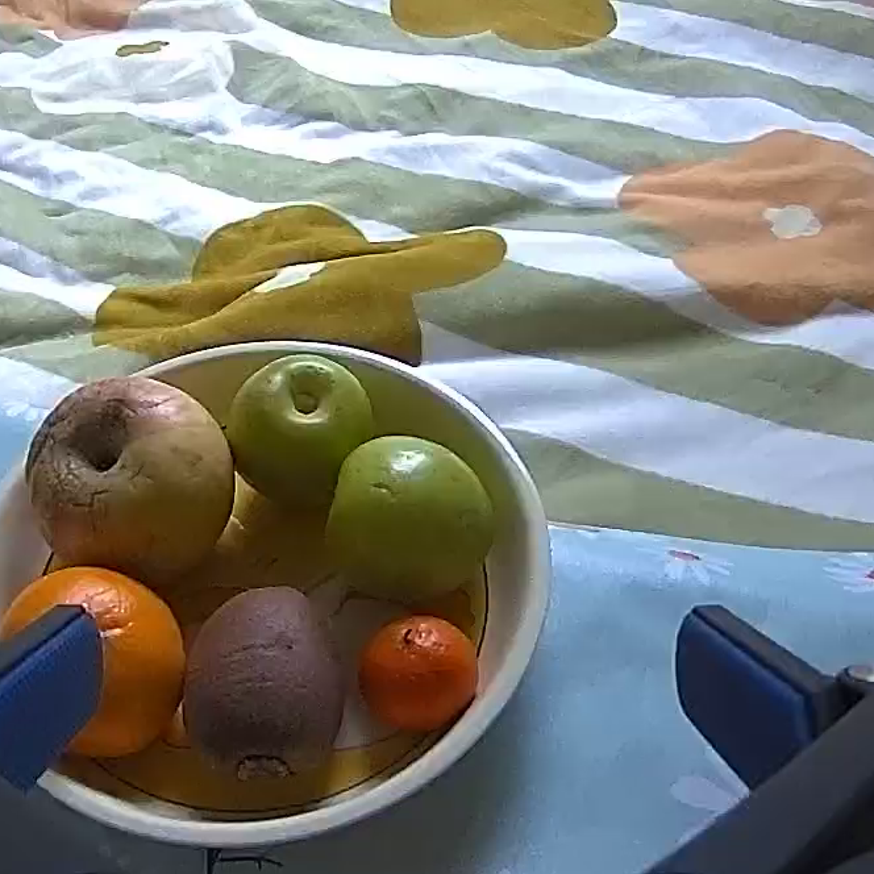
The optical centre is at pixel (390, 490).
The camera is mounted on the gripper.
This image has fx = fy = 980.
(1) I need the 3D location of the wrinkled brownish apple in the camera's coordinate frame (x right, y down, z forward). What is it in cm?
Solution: (-7.9, 2.9, 30.2)
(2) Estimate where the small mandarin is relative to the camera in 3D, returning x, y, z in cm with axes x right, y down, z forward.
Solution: (1.1, 8.3, 28.1)
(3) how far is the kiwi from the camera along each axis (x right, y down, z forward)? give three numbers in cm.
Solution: (-3.4, 8.3, 27.4)
